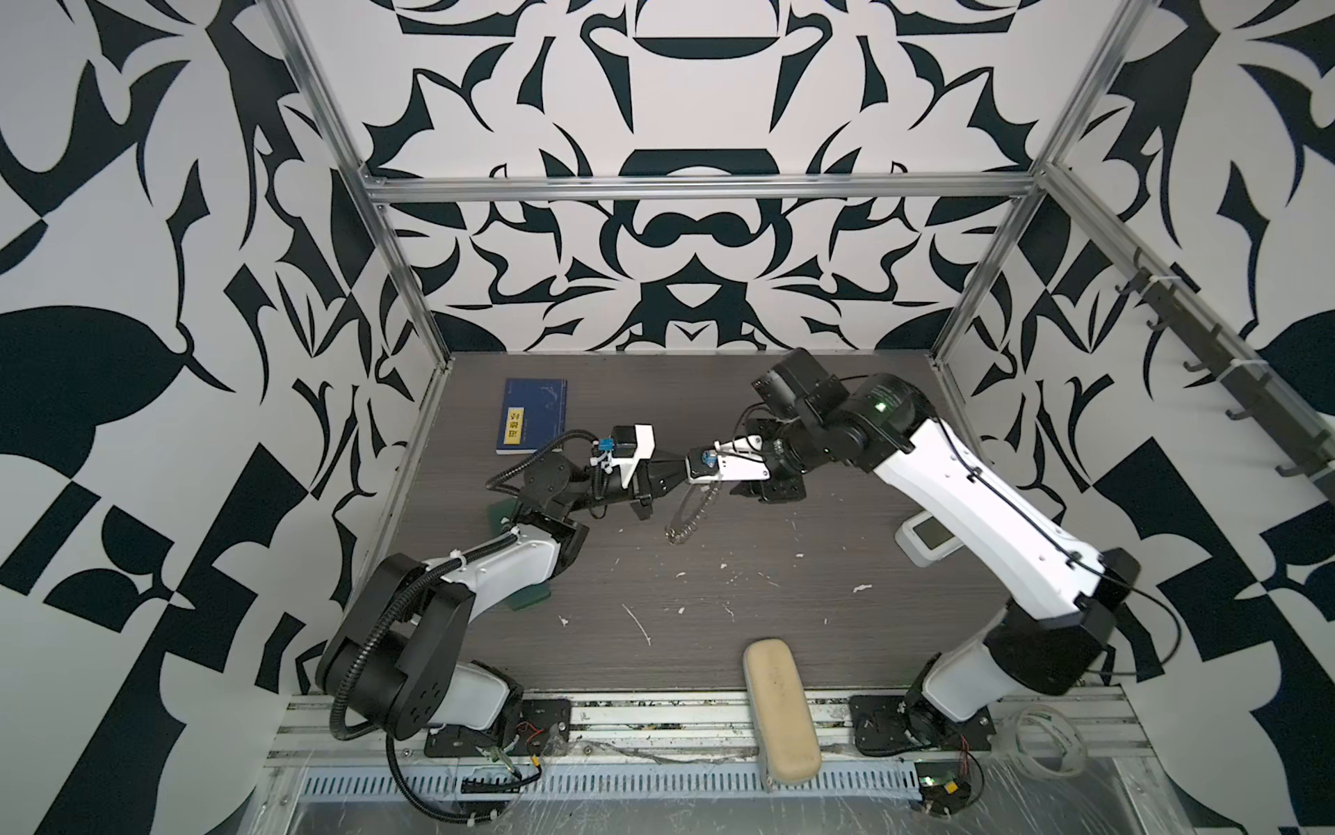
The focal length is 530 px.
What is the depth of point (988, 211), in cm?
100.8
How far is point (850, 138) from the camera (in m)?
0.894
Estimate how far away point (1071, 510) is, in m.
0.886
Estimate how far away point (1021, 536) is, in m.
0.431
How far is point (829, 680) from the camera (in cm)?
79.9
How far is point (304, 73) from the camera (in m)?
0.791
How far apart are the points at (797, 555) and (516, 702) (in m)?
0.503
